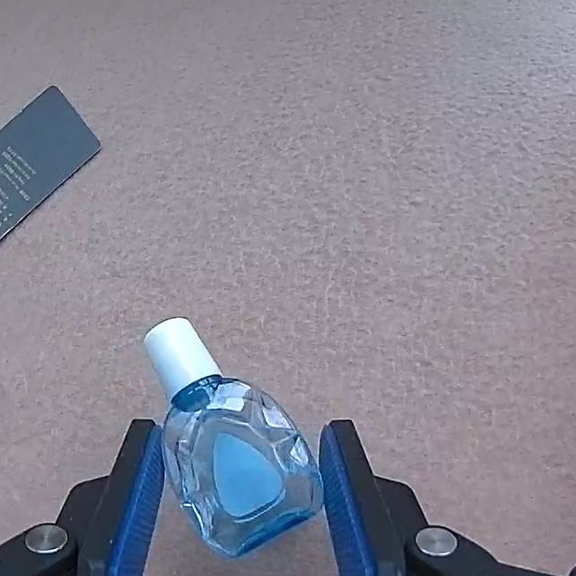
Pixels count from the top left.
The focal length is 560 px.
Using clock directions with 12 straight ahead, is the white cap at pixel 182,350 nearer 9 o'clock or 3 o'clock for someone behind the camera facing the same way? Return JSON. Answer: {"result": "9 o'clock"}
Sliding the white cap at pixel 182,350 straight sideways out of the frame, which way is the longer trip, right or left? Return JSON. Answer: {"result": "right"}
